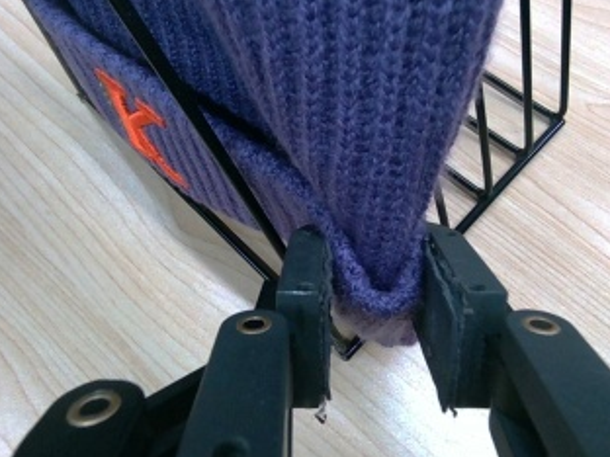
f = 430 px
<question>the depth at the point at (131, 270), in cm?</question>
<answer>18.7 cm.</answer>
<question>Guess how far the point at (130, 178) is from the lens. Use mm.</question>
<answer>207 mm.</answer>
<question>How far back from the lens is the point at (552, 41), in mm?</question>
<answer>229 mm.</answer>
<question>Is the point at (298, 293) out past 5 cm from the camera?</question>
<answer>Yes.</answer>
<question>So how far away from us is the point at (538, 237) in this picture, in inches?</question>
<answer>7.1 in.</answer>
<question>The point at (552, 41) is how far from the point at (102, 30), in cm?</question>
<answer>22.8 cm.</answer>
